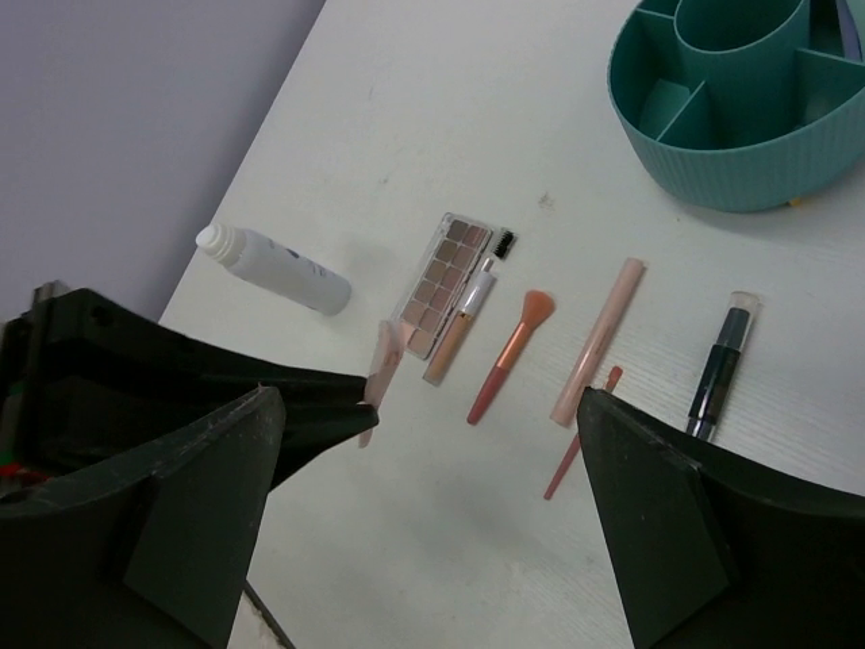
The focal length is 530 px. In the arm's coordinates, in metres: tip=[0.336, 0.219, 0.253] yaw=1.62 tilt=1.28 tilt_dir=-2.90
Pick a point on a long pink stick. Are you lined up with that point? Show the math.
Long pink stick: at (598, 340)
Spot straight below the gripper: (642, 472)
Gap right in the picture ≈ -0.016 m
Gap up in the picture ≈ 0.092 m
Picture right, in the arm's axes = (cos(yaw), sin(yaw)) = (cos(1.62), sin(1.62)) = (-0.049, 0.999)
Picture up, in the arm's axes = (-sin(yaw), cos(yaw)) = (-0.999, -0.049)
Move = gap right × picture right + gap up × picture up = -0.016 × (-0.049, 0.999) + 0.092 × (-0.999, -0.049) = (-0.091, -0.020) m
Target = tip + move = (0.336, 0.219) + (-0.091, -0.020) = (0.245, 0.199) m
Distance to move = √((-0.091)² + (-0.020)²) = 0.093 m
Lined up (within 0.02 m)? 0.093 ≥ 0.02, so no
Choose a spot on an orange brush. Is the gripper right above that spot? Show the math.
Orange brush: at (507, 357)
Spot straight below the gripper: (642, 472)
Gap right in the picture ≈ -0.088 m
Gap up in the picture ≈ 0.091 m
Picture right, in the arm's axes = (cos(yaw), sin(yaw)) = (cos(1.62), sin(1.62)) = (-0.049, 0.999)
Picture up, in the arm's axes = (-sin(yaw), cos(yaw)) = (-0.999, -0.049)
Move = gap right × picture right + gap up × picture up = -0.088 × (-0.049, 0.999) + 0.091 × (-0.999, -0.049) = (-0.087, -0.092) m
Target = tip + move = (0.336, 0.219) + (-0.087, -0.092) = (0.249, 0.127) m
Distance to move = √((-0.087)² + (-0.092)²) = 0.127 m
Lined up (within 0.02 m)? 0.127 ≥ 0.02, so no
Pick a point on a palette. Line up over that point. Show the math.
Palette: at (442, 283)
Spot straight below the gripper: (642, 472)
Gap right in the picture ≈ -0.147 m
Gap up in the picture ≈ 0.172 m
Picture right, in the arm's axes = (cos(yaw), sin(yaw)) = (cos(1.62), sin(1.62)) = (-0.049, 0.999)
Picture up, in the arm's axes = (-sin(yaw), cos(yaw)) = (-0.999, -0.049)
Move = gap right × picture right + gap up × picture up = -0.147 × (-0.049, 0.999) + 0.172 × (-0.999, -0.049) = (-0.165, -0.155) m
Target = tip + move = (0.336, 0.219) + (-0.165, -0.155) = (0.171, 0.064) m
Distance to move = √((-0.165)² + (-0.155)²) = 0.226 m
Lined up before moving (within 0.02 m)? 0.226 ≥ 0.02, so no
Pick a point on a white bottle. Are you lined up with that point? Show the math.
White bottle: at (277, 271)
Spot straight below the gripper: (642, 472)
Gap right in the picture ≈ -0.265 m
Gap up in the picture ≈ 0.181 m
Picture right, in the arm's axes = (cos(yaw), sin(yaw)) = (cos(1.62), sin(1.62)) = (-0.049, 0.999)
Picture up, in the arm's axes = (-sin(yaw), cos(yaw)) = (-0.999, -0.049)
Move = gap right × picture right + gap up × picture up = -0.265 × (-0.049, 0.999) + 0.181 × (-0.999, -0.049) = (-0.168, -0.274) m
Target = tip + move = (0.336, 0.219) + (-0.168, -0.274) = (0.168, -0.055) m
Distance to move = √((-0.168)² + (-0.274)²) = 0.321 m
Lined up (within 0.02 m)? 0.321 ≥ 0.02, so no
